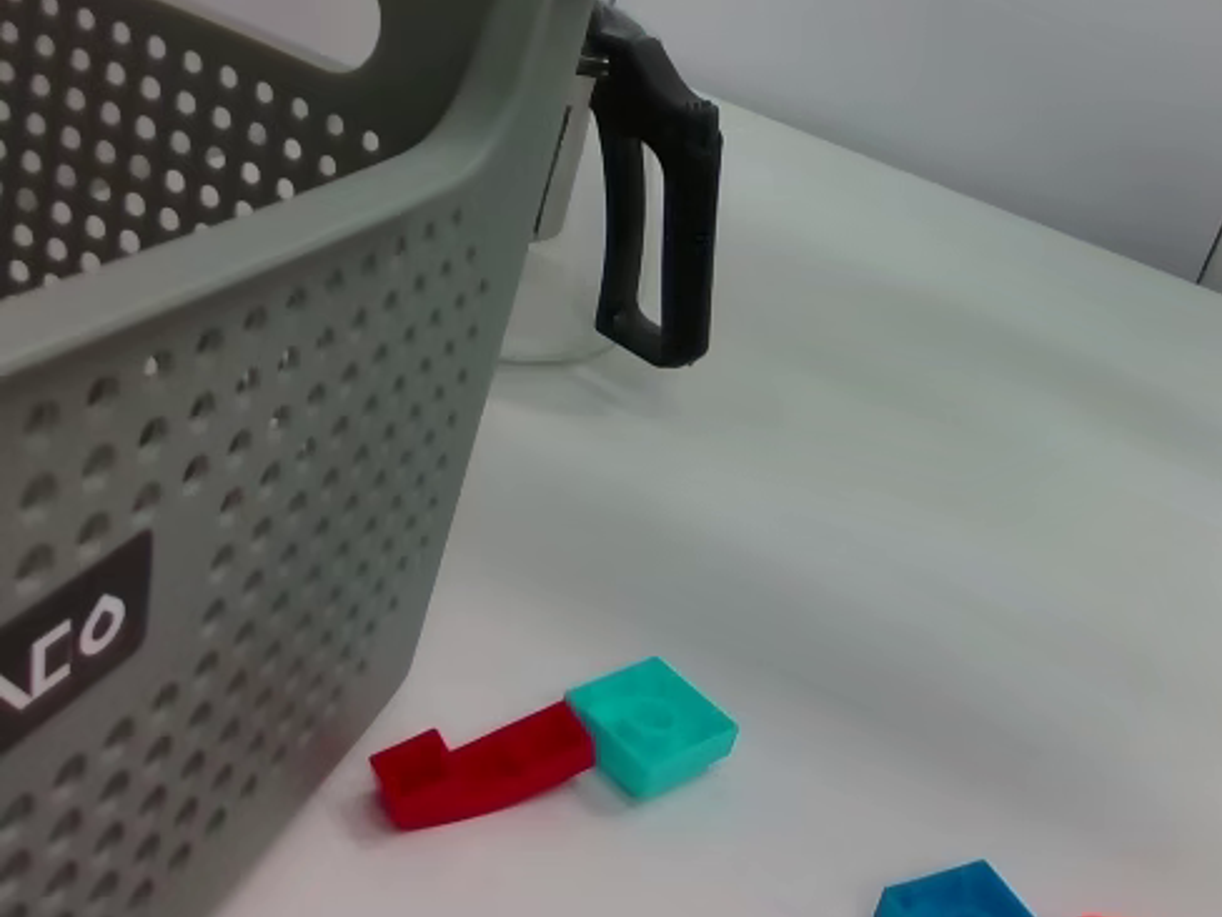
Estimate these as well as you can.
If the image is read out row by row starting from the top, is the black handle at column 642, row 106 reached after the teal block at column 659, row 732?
no

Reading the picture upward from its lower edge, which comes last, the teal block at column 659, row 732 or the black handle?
the black handle

